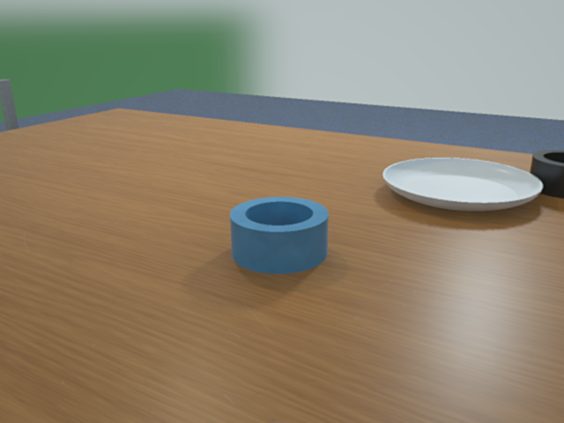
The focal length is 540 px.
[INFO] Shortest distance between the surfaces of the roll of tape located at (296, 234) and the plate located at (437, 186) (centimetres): 17
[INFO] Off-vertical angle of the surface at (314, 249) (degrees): 0
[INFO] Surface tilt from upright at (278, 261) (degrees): 0
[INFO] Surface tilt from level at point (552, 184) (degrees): 90
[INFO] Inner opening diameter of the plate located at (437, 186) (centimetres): 22
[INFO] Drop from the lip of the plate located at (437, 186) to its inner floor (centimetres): 2
